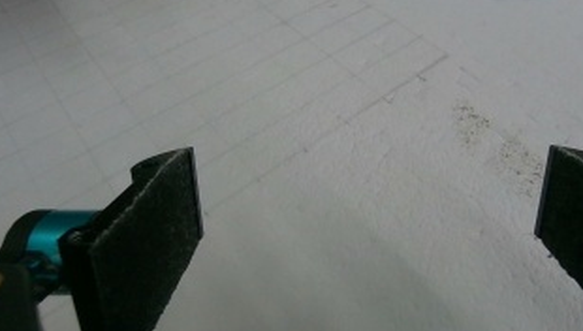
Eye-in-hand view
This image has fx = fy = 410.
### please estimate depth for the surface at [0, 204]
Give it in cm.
17.0 centimeters

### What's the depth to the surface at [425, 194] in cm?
15.7 centimeters

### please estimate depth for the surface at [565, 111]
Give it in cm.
17.7 centimeters

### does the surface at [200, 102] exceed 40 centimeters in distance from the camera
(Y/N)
N

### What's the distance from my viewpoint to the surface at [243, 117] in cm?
18.8 centimeters

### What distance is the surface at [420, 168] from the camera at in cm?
16.5 centimeters

